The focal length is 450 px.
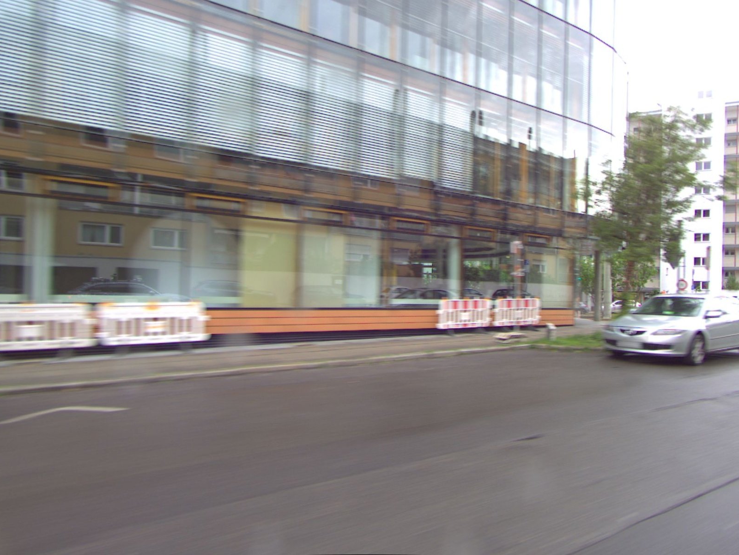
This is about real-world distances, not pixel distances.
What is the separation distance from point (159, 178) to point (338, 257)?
4700 mm

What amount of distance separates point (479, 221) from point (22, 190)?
38.8ft

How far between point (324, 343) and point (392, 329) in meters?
2.05

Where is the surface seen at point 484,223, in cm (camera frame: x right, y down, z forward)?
(366, -166, 1448)

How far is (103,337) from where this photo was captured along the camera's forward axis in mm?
9105

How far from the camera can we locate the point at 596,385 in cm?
767

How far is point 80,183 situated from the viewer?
29.8ft

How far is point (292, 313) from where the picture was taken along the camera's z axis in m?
11.3

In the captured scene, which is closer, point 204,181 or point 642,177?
point 204,181

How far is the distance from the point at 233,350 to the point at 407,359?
4.09 m

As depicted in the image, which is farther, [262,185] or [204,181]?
[262,185]

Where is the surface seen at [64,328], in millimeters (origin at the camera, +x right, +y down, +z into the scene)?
(-5892, 944, 8758)

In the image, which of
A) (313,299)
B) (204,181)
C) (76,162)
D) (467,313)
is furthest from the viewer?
(467,313)

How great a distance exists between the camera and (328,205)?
1181 cm

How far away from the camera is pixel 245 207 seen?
10.8m

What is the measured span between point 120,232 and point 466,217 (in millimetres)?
11598

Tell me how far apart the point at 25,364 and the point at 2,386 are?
1163 mm

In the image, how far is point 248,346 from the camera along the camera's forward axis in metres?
10.8

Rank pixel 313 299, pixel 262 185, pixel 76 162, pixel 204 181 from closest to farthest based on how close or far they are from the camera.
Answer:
pixel 76 162 < pixel 204 181 < pixel 262 185 < pixel 313 299

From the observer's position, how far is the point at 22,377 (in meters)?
8.09

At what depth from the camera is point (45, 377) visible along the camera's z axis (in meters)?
8.38

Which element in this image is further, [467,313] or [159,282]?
[467,313]

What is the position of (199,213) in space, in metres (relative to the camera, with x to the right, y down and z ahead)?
(-3.82, -1.38, 10.25)
